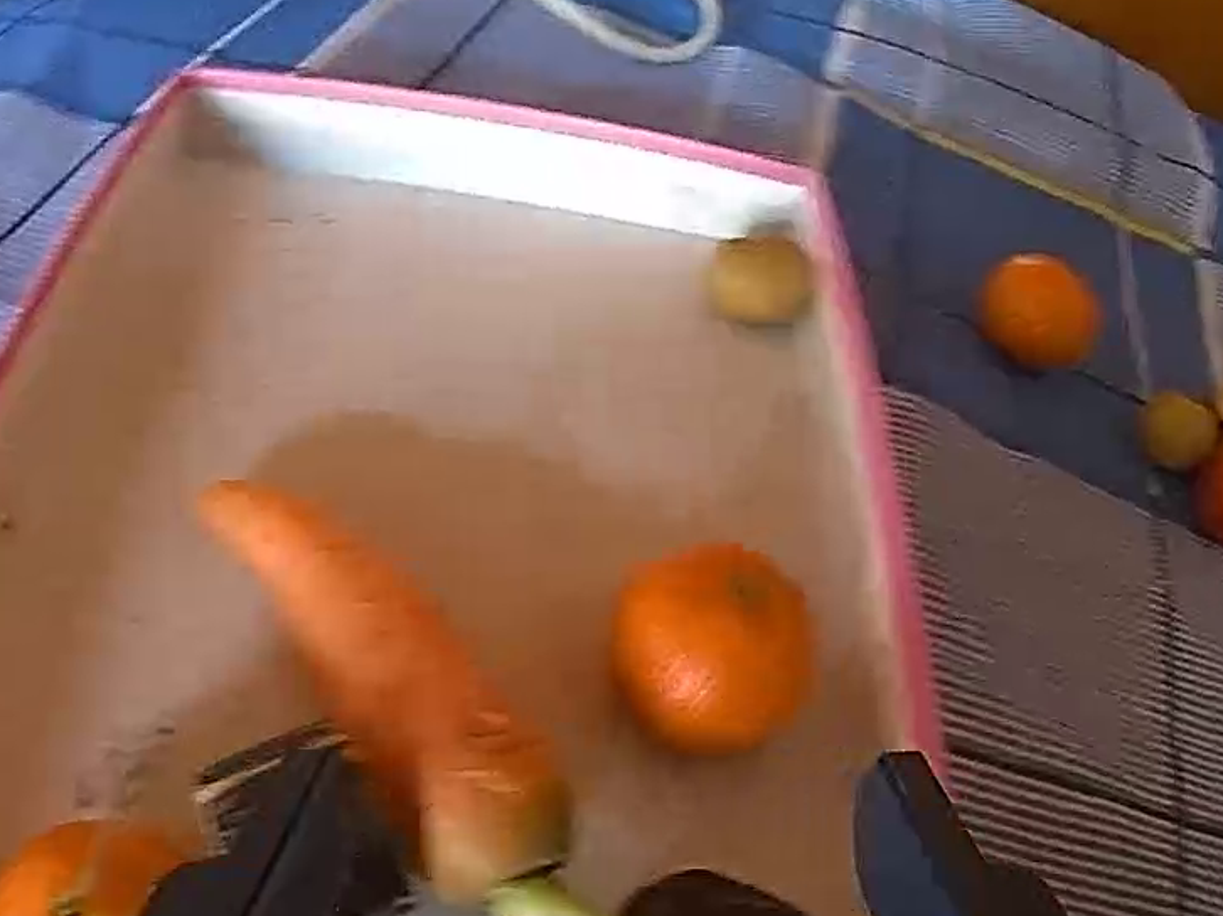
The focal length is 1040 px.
Q: Which side of the orange fruit at (715,632) would I tap, right or left as seen in the image, to move it closer to the carrot at (472,792)?
A: Right
Q: If I tell you to grab whichever is farther left in the image, which do you take, the orange fruit at (715,632) or the carrot at (472,792)?
A: The carrot
